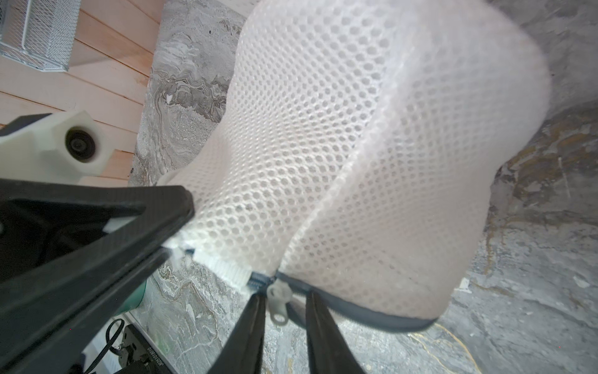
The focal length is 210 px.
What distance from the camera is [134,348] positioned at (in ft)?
1.21

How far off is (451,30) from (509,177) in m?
0.15

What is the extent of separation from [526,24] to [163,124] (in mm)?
501

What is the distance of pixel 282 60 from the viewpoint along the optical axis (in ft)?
0.31

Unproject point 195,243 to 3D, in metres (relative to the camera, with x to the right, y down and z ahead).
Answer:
(-0.035, 0.021, 0.079)

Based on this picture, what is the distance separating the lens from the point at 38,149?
10.7 centimetres

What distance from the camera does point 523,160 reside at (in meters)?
0.15

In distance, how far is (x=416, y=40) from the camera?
0.07m

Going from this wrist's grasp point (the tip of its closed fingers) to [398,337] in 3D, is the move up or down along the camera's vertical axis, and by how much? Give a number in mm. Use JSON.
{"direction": "down", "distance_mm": 73}

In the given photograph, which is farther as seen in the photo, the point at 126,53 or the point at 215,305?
the point at 126,53

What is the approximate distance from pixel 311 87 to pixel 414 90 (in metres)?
0.04

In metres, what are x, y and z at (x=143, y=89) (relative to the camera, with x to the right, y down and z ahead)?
(-0.372, -0.230, 0.543)

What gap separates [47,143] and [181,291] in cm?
29.2

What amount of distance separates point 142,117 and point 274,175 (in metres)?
0.52

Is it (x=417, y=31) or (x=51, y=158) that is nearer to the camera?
(x=417, y=31)

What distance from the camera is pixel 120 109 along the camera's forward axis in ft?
1.68

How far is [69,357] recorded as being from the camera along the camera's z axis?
0.07 m

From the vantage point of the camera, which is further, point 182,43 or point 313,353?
point 182,43

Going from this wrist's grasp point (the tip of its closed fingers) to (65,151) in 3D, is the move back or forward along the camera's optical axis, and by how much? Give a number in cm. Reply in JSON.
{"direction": "forward", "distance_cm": 2.1}

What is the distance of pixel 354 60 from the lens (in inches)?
3.00

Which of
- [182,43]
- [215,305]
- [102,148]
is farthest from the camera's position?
[182,43]

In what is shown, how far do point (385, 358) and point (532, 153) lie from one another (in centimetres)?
18.9

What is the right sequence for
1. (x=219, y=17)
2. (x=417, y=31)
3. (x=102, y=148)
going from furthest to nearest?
1. (x=219, y=17)
2. (x=102, y=148)
3. (x=417, y=31)

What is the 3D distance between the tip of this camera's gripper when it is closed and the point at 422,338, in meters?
0.15

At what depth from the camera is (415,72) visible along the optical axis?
70 millimetres

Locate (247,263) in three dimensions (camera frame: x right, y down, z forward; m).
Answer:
(-0.015, 0.027, 0.078)

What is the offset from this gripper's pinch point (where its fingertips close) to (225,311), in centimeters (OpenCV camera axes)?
(-8.3, 11.0, 18.7)
